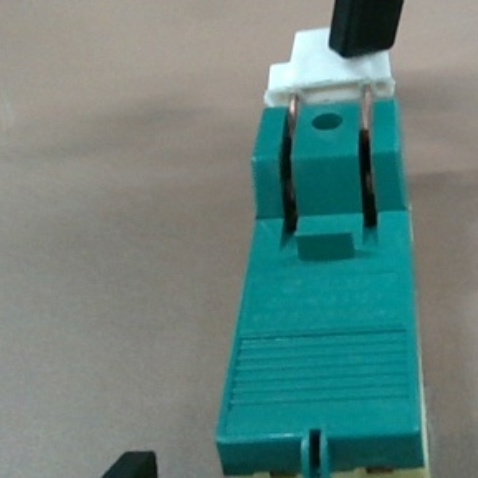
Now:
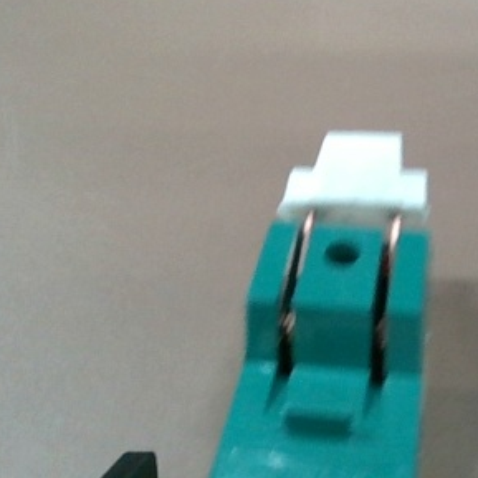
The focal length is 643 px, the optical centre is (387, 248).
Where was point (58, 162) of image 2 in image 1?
[51, 125]
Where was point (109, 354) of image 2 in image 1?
[128, 260]
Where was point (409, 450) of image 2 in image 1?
[405, 260]
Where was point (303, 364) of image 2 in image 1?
[306, 216]
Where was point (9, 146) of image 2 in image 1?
[2, 117]
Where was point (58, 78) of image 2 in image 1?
[38, 61]
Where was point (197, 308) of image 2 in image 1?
[201, 218]
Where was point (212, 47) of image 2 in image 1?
[178, 22]
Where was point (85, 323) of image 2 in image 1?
[100, 240]
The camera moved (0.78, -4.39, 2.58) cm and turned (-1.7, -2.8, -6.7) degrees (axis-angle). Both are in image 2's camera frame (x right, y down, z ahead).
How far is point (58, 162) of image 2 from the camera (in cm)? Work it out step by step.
Same point in image 1: (51, 125)
Lens distortion: small
Without the rotation = (51, 125) rotated by (1.7, 2.8, 6.7) degrees = (105, 72)
Parallax in y = 72 - 162 = -90 px
Pixels from centre = 72 - 248 = -176 px
Depth = (focal length * move down - pixels from centre * move ahead) / parallax = (643 * (-4.39) - (-176) * 2.58) / (-90) = (-2822.77 - (-454.08)) / (-90) = -2368.69 / (-90) = 26.3 cm
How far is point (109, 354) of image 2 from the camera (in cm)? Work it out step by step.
Same point in image 1: (128, 260)
Lens distortion: small
Without the rotation = (128, 260) rotated by (1.7, 2.8, 6.7) degrees = (165, 213)
Parallax in y = 213 - 354 = -141 px
Pixels from centre = 213 - 248 = -35 px
Depth = (focal length * move down - pixels from centre * move ahead) / parallax = (643 * (-4.39) - (-35) * 2.58) / (-141) = (-2822.77 - (-90.3)) / (-141) = -2732.47 / (-141) = 19.4 cm
